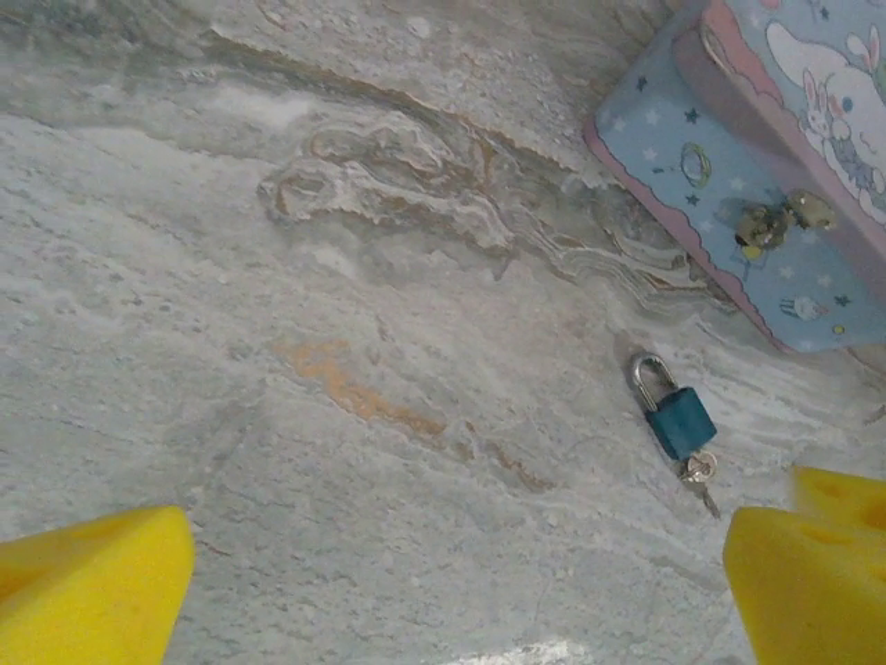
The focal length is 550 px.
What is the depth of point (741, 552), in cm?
8.9
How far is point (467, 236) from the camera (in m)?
0.228
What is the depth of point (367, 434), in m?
0.199
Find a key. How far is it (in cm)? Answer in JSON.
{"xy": [699, 470], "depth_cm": 25.4}
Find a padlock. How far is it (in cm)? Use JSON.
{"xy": [679, 419], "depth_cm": 24.2}
